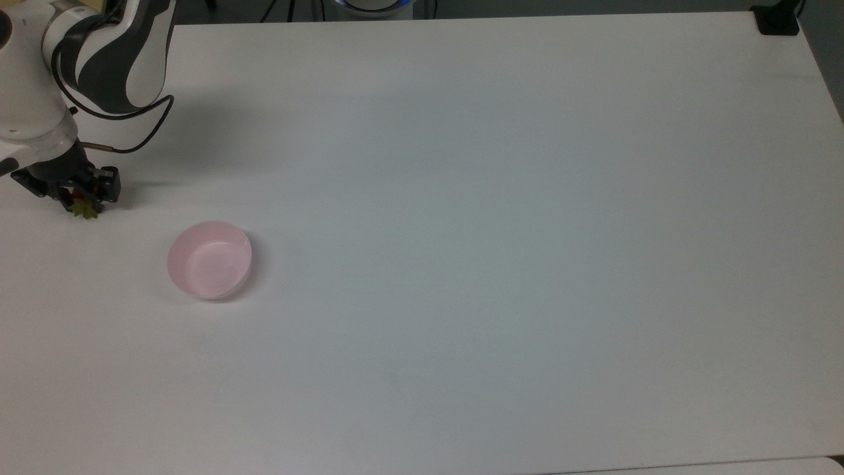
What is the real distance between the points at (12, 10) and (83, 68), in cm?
8.5
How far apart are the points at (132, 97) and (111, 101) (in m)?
0.023
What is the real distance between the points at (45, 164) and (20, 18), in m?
0.194
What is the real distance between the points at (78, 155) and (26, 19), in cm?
19.7
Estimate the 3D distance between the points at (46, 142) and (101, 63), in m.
0.141
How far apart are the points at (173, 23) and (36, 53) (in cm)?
15.1
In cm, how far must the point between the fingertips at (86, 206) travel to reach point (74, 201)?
2.0
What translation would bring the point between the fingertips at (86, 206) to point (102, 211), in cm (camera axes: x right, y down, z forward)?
2.6, 0.7, -0.3
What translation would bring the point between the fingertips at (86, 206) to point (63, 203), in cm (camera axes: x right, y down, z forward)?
-1.7, -0.3, -3.1
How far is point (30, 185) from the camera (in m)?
0.837
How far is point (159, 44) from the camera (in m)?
0.695
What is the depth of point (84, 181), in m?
0.835
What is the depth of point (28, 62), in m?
0.639
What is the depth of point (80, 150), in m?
0.791
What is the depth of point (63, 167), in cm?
77.5
